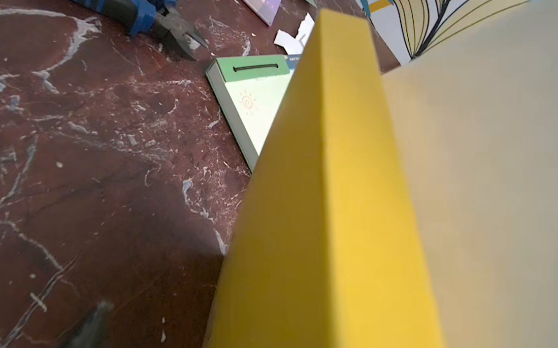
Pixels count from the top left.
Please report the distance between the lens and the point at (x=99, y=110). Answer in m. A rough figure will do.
Maybe 0.17 m.

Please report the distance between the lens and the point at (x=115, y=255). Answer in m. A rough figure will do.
Maybe 0.15 m.

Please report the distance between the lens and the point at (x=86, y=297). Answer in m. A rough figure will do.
Maybe 0.14 m.

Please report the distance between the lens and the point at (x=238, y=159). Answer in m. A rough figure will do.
Maybe 0.24 m.

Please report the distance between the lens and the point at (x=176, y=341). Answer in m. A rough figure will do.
Maybe 0.16 m.

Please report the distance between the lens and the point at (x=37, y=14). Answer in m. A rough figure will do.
Maybe 0.16 m.

